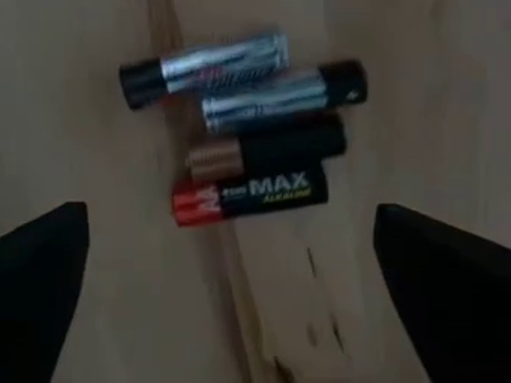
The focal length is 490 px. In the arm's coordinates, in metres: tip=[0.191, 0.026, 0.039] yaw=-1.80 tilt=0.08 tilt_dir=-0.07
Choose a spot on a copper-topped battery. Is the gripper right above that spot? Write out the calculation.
Copper-topped battery: at (306, 141)
Spot straight below the gripper: (224, 159)
Error right in the image ≈ 0.024 m
Error up in the image ≈ 0.006 m
Image right, in the arm's axes = (cos(yaw), sin(yaw)) = (cos(-1.80), sin(-1.80)) = (-0.227, -0.974)
Image up, in the arm's axes = (-sin(yaw), cos(yaw)) = (0.974, -0.227)
Move = error right × image right + error up × image up = 0.024 × (-0.227, -0.974) + 0.006 × (0.974, -0.227) = (0.000, -0.025) m
Goal = tip + move = (0.191, 0.026) + (0.000, -0.025) = (0.191, 0.001) m
Length of the move = √(0.000² + (-0.025)²) = 0.025 m
Lined up (within 0.02 m)? 0.025 ≥ 0.02, so no
